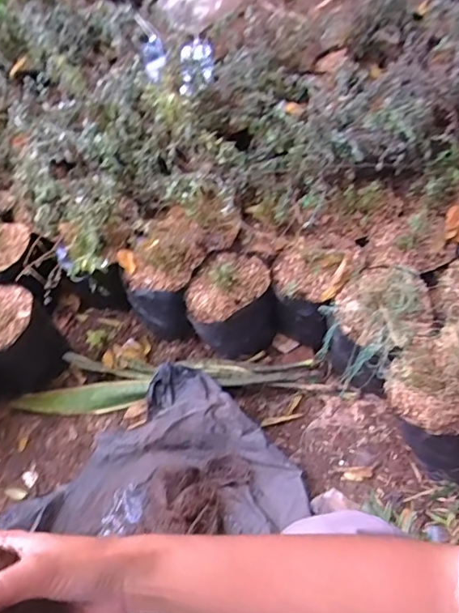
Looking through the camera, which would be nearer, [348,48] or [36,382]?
[36,382]

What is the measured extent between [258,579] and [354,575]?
0.062 metres

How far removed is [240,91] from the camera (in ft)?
3.219

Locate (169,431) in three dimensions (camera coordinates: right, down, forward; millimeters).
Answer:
(-102, 213, 821)

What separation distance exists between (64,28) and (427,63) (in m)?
0.881

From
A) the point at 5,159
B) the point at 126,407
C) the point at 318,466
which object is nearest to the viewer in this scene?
the point at 318,466

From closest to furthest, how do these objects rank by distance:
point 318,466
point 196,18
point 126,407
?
point 318,466 → point 126,407 → point 196,18

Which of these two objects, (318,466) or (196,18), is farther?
(196,18)

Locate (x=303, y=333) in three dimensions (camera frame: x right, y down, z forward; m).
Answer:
(0.132, 0.047, 0.849)

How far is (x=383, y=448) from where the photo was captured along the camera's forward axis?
0.774m

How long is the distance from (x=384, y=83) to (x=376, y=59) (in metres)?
0.298

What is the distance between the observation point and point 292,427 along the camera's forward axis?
840 mm

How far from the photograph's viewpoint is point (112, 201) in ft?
2.830

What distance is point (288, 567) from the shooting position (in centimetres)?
31.2

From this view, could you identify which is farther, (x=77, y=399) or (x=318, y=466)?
(x=77, y=399)

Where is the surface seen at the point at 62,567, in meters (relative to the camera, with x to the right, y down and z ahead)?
(-0.097, 0.151, 0.280)

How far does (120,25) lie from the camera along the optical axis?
3.912 feet

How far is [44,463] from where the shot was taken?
2.857 ft

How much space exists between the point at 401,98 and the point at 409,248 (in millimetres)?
283

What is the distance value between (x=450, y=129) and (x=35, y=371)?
86.5cm

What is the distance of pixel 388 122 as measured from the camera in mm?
829

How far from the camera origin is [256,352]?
3.008 ft

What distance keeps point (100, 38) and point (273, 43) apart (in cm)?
51.3
